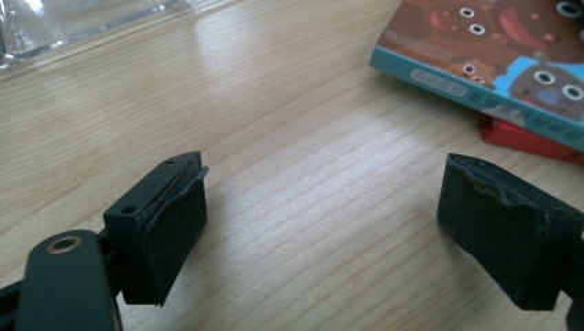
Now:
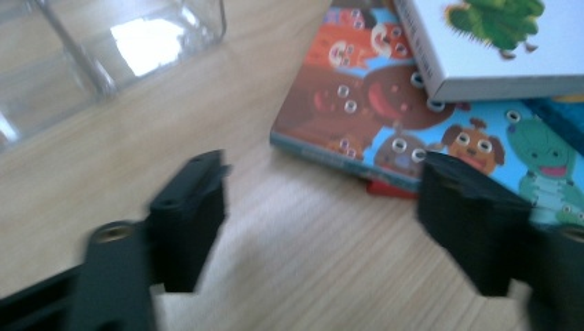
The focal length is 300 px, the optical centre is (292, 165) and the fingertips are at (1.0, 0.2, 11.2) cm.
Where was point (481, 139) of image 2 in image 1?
out of view
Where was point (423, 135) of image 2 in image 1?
[576, 71]
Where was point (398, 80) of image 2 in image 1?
[540, 8]
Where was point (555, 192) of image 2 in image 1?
out of view
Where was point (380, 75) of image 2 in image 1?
[515, 1]
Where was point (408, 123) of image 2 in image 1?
[555, 55]
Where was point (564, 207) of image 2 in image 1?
out of view
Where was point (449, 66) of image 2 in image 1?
out of view
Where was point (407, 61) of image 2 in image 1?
out of view
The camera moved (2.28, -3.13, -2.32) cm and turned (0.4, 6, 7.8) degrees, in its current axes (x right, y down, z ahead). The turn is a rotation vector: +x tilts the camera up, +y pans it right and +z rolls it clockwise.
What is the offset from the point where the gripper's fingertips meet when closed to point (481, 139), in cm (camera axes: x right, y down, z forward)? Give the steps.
Match in image 1: out of view, so can't triangulate
Depth ≈ 13.8 cm
Right of the camera = (x - centre x) · depth / focal length = (481 - 292) · 13.8 / 300 = 8.7 cm
Down from the camera = (y - centre y) · depth / focal length = (139 - 165) · 13.8 / 300 = -1.2 cm
From the fingertips = (right, down, depth) - fingertips = (8.7, -1.2, 13.8) - (1.0, 0.2, 11.2) = (7.7, -1.4, 2.6) cm
If I closed now, would that point be between the fingertips? no
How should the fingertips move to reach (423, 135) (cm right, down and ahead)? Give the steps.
Match in image 1: (576, 71)
Lens distortion: small
Without the rotation = (576, 71) rotated by (-0.4, -6, -7.8) degrees = (508, 49)
Parallax in y = 49 - 135 = -86 px
Pixels from centre = 49 - 165 = -116 px
Depth = (focal length · move down - pixels from centre · move ahead) / parallax = (300 · (-3.13) - (-116) · (-2.32)) / (-86) = (-939 - 269.12) / (-86) = -1208.12 / (-86) = 14.0 cm
Right of the camera = (x - centre x) · depth / focal length = (423 - 292) · 14.0 / 300 = 6.1 cm
Down from the camera = (y - centre y) · depth / focal length = (135 - 165) · 14.0 / 300 = -1.4 cm
From the fingertips = (right, down, depth) - fingertips = (6.1, -1.4, 14.0) - (1.0, 0.2, 11.2) = (5.1, -1.6, 2.8) cm
If I closed now, would that point be between the fingertips? no
